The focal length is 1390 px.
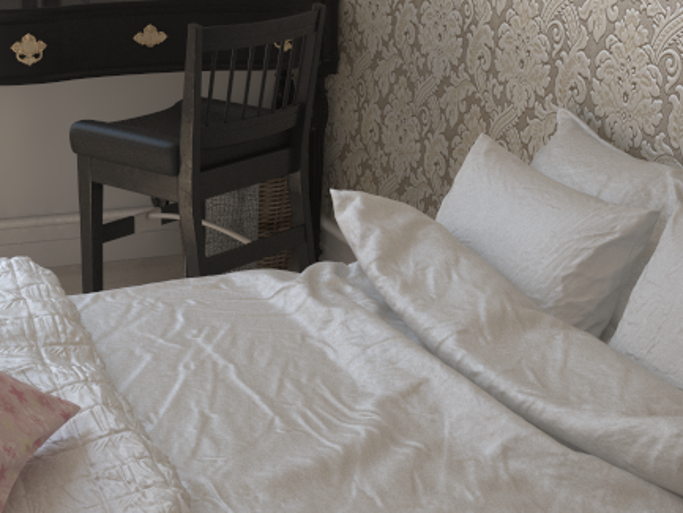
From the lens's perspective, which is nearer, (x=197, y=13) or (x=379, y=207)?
(x=379, y=207)

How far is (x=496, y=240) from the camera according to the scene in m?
2.43

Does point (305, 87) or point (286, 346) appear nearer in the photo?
point (286, 346)

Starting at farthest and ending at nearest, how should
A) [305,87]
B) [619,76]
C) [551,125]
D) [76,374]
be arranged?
[305,87]
[551,125]
[619,76]
[76,374]

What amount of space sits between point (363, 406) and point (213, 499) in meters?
0.35

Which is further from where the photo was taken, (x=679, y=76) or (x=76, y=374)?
(x=679, y=76)

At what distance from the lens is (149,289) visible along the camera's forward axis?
2.44 meters

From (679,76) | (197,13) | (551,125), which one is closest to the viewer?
(679,76)

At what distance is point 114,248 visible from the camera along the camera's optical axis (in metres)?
4.10

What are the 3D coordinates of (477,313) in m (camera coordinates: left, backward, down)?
(-0.20, -2.16, 0.08)

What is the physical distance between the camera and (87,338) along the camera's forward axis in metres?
2.07

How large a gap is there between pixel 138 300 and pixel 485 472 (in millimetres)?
809

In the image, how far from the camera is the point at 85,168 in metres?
3.25

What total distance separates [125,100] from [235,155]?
0.90 metres

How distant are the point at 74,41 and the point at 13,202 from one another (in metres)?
0.67

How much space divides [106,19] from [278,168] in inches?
24.8

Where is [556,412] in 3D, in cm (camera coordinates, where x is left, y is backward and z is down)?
(-28, -186, 20)

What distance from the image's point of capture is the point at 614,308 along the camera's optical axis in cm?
228

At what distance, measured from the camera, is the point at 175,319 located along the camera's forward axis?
2307 millimetres

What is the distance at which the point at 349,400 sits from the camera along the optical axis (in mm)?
2027

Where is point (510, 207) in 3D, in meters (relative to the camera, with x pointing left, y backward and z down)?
(-0.29, -2.44, -0.09)

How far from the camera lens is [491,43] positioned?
10.1 ft

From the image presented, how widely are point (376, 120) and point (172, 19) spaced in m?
0.60
